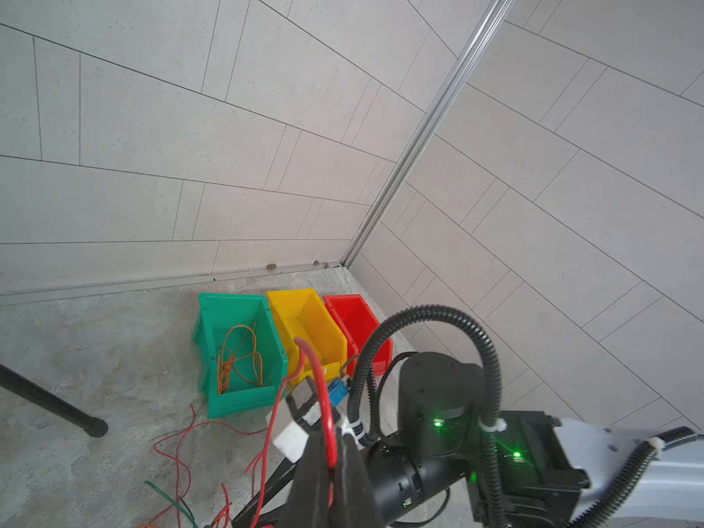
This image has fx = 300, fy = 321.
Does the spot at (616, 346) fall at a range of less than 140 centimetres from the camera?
Yes.
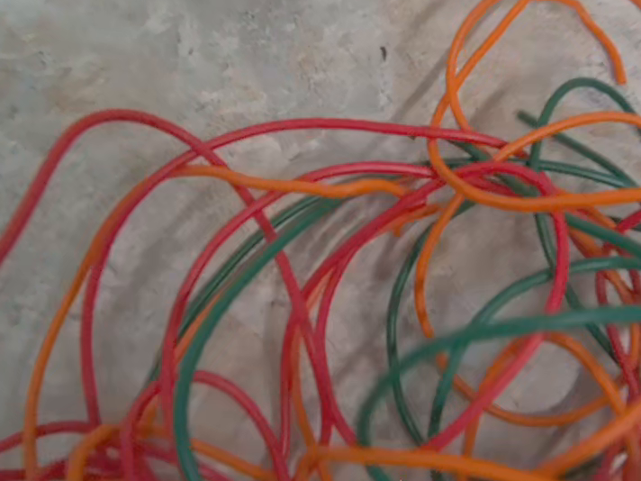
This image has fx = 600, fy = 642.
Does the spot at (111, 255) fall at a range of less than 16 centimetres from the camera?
Yes.
